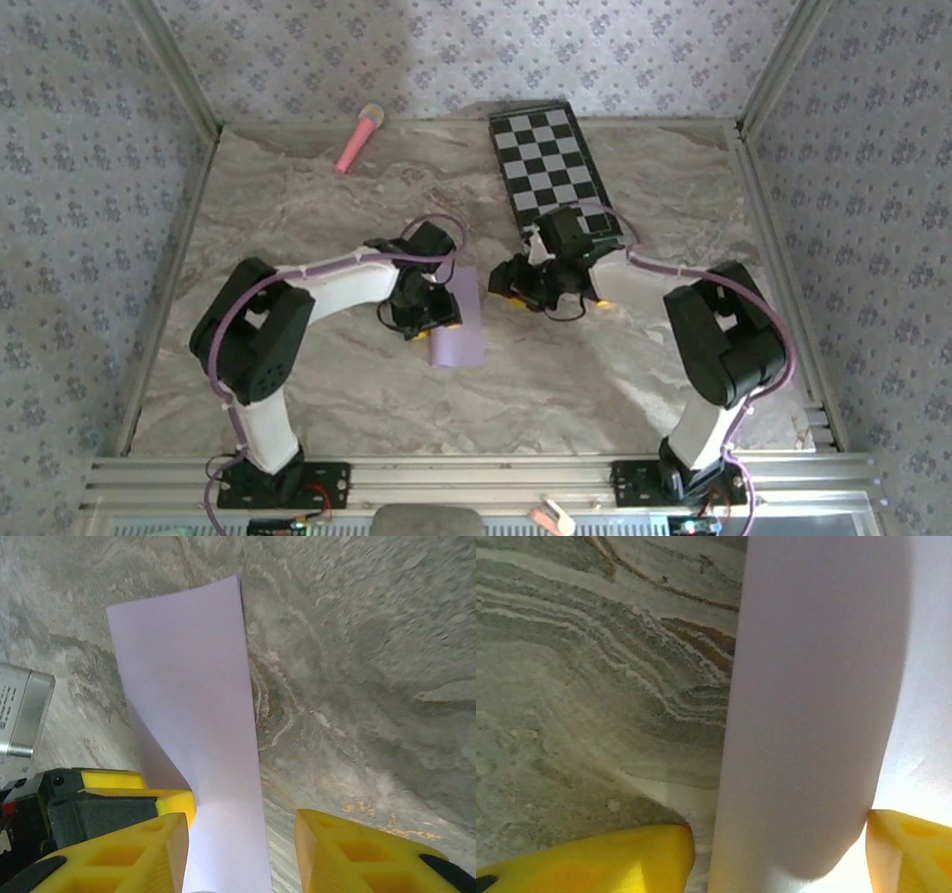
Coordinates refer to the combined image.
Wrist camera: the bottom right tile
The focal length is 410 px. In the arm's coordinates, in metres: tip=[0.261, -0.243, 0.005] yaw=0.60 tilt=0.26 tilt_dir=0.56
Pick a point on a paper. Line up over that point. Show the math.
Paper: at (840, 637)
Spot straight below the gripper: (768, 833)
Offset right in the image ≈ 0.014 m
Offset up in the image ≈ 0.046 m
Image right, in the arm's axes = (cos(yaw), sin(yaw)) = (cos(0.60), sin(0.60)) = (0.825, 0.565)
Image up, in the arm's axes = (-sin(yaw), cos(yaw)) = (-0.565, 0.825)
Move = offset right · image right + offset up · image up = 0.014 · (0.825, 0.565) + 0.046 · (-0.565, 0.825) = (-0.014, 0.046) m
New position = tip + move = (0.261, -0.243) + (-0.014, 0.046) = (0.247, -0.197) m
Distance to move = √((-0.014)² + 0.046²) = 0.048 m
Lined up already (within 0.02 m)? 0.048 ≥ 0.02, so no
